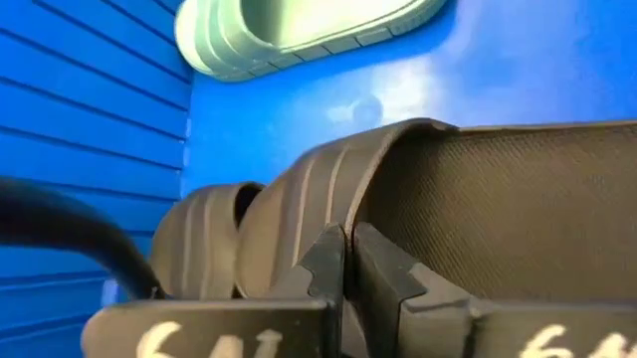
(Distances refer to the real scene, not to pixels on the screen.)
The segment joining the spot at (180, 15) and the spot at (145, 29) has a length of 1.3 inches.
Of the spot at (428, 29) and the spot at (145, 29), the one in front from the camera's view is the spot at (428, 29).
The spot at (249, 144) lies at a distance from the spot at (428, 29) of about 6.7 inches.
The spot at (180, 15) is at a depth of 11.7 inches.
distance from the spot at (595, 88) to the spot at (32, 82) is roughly 13.9 inches
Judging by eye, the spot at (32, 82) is 8.5 inches from the camera.
